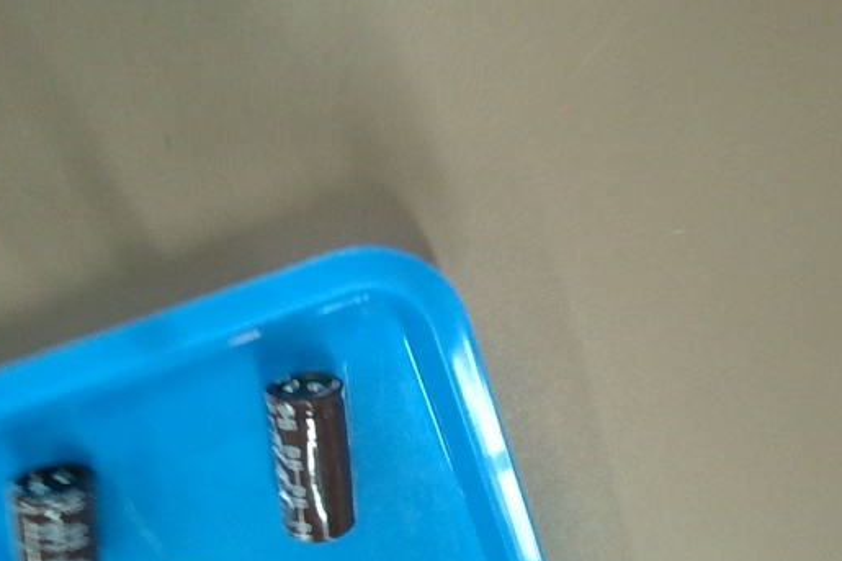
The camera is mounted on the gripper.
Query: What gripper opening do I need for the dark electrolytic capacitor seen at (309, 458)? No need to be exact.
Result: 3 centimeters
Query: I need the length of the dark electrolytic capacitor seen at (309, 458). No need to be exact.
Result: 7 centimeters
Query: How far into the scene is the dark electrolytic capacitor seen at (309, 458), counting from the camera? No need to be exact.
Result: 23 centimeters
